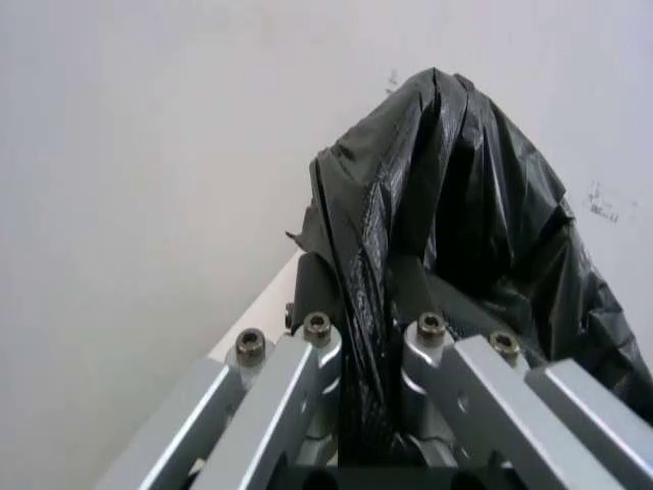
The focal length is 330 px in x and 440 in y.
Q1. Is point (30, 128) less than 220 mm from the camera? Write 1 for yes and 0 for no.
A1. 0

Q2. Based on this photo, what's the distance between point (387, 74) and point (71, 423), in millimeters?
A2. Just about 527 mm.

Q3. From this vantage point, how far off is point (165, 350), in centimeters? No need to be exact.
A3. Around 41 cm.

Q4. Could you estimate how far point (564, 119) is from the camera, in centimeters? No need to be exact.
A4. About 65 cm from the camera.

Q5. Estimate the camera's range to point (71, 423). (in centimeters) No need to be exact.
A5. Around 38 cm.

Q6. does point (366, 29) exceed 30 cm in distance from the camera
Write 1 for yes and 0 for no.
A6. 1

